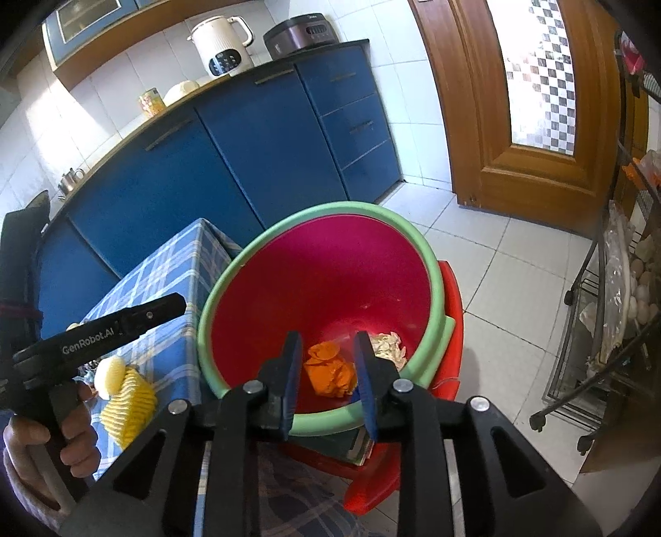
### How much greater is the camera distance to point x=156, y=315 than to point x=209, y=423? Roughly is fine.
The range offset of point x=156, y=315 beyond point x=209, y=423 is 8 cm.

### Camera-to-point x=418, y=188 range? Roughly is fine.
From the viewpoint of this photo, point x=418, y=188 is 119 cm away.

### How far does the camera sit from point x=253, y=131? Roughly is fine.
The camera depth at point x=253, y=131 is 68 cm.

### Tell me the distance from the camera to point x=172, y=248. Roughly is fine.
Point x=172, y=248 sits 39 cm from the camera.

